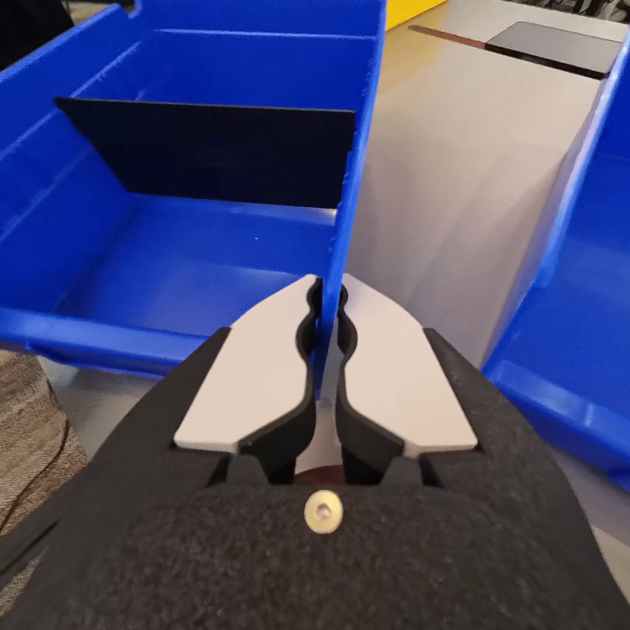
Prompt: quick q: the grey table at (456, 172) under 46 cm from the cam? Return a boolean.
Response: true

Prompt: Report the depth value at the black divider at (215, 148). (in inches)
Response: 8.2

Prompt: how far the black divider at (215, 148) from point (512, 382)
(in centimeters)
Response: 22.3

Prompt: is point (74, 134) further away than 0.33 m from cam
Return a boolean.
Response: false

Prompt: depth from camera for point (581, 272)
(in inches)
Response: 8.0

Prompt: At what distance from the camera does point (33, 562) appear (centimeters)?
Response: 73.7

